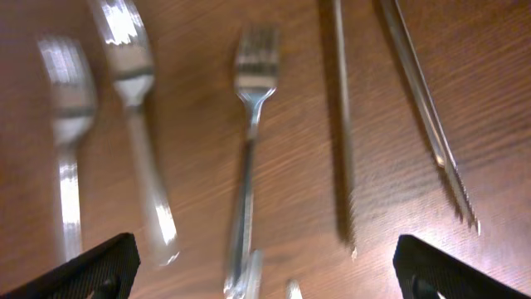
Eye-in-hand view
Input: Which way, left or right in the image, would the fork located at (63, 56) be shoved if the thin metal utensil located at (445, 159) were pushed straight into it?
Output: left
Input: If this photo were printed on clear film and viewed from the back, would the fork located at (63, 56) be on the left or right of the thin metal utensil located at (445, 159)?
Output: right
